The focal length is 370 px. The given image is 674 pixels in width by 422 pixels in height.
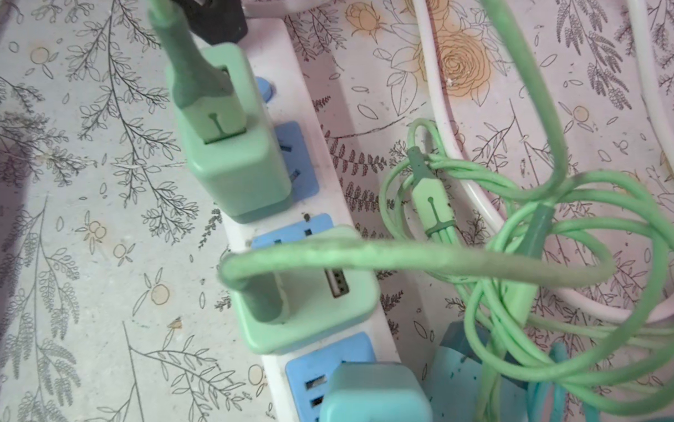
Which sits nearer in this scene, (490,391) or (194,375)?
(490,391)

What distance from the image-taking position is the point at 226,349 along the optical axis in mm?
171

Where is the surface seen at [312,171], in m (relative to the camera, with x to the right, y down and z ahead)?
(-0.008, -0.014, 0.150)

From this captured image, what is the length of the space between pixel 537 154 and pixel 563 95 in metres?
0.04

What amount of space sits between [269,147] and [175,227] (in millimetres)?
95

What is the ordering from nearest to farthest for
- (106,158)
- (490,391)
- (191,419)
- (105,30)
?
(490,391), (191,419), (106,158), (105,30)

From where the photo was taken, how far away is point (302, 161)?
0.498ft

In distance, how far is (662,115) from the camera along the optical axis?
187 mm

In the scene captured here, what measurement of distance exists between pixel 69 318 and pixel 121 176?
0.07 meters

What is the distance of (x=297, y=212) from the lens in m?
0.14

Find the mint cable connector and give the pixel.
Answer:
[209, 108]

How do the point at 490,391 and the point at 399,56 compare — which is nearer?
the point at 490,391

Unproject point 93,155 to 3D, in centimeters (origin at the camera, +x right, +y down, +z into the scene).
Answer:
(-11.7, -2.4, 20.0)

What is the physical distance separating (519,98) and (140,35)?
0.683 feet

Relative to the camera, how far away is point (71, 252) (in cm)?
18.6

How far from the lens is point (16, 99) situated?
21.0 centimetres

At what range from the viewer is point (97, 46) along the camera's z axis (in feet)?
0.72

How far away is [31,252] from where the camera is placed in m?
0.19
